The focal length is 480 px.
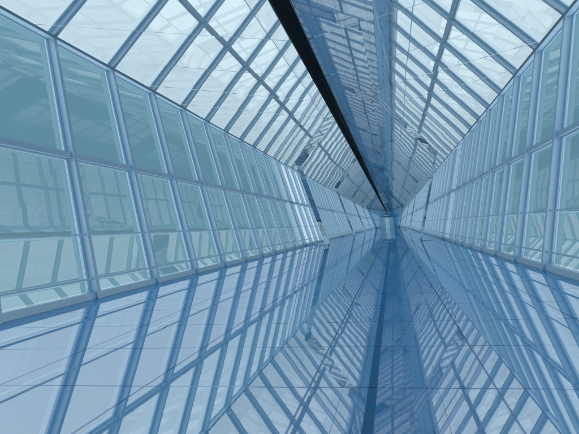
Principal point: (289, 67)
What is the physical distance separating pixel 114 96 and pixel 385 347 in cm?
852

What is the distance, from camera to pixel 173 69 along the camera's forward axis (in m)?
9.98

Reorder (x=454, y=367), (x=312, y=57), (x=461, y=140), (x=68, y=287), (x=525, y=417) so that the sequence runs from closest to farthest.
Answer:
(x=525, y=417) → (x=454, y=367) → (x=312, y=57) → (x=461, y=140) → (x=68, y=287)

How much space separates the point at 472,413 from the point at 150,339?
2963 millimetres

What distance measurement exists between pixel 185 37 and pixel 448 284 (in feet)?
17.8

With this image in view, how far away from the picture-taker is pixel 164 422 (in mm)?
2310

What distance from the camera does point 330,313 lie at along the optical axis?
501 cm

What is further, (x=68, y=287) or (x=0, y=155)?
(x=0, y=155)

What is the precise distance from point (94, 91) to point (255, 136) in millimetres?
30195

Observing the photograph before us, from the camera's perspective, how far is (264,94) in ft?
36.4

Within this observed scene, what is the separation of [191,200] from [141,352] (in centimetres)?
2892

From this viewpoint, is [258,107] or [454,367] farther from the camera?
[258,107]

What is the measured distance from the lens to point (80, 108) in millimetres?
43158

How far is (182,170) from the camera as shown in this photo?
33560 millimetres

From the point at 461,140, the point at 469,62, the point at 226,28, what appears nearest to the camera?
the point at 226,28

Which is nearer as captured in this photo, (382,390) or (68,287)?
(382,390)

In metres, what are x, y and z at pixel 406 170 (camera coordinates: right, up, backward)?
(7.34, -6.45, -30.10)

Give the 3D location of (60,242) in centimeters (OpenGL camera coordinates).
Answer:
(-1830, -1395, -3831)

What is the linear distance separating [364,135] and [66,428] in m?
13.8

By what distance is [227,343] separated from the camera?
3.88m

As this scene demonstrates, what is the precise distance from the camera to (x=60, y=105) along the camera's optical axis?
844 cm

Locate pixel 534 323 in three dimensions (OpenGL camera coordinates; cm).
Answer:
(207, -216, -404)

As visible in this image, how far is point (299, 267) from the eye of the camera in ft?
36.9
